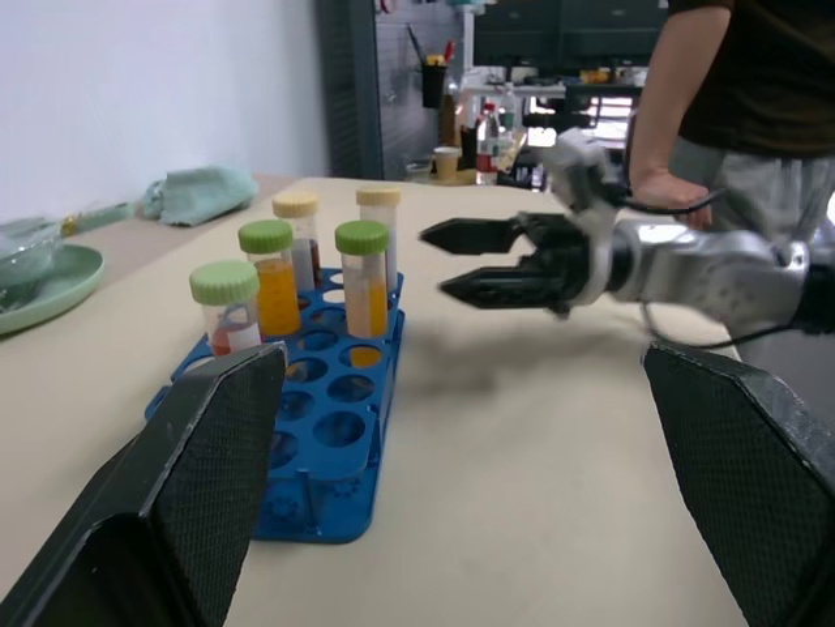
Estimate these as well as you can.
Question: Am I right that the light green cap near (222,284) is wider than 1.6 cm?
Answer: Yes

